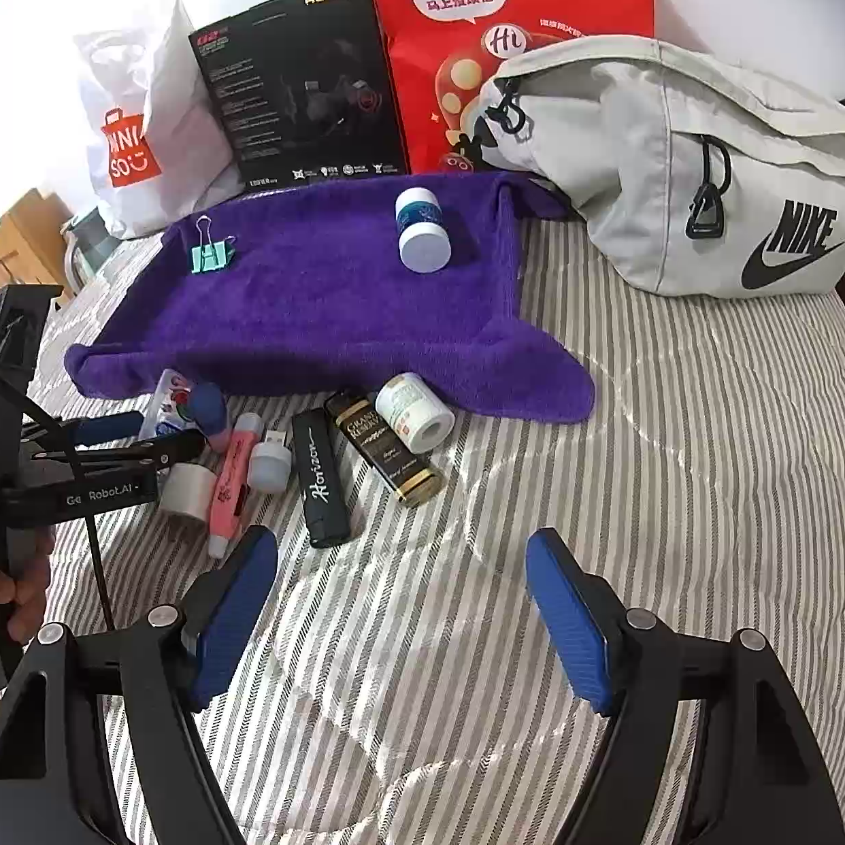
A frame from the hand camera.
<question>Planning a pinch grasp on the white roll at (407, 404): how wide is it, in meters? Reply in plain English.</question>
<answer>My estimate is 0.026m.</answer>
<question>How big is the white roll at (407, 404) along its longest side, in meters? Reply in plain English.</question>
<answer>I'd say 0.040m.</answer>
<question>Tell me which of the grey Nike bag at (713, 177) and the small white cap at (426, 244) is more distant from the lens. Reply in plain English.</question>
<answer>The small white cap, by depth.</answer>
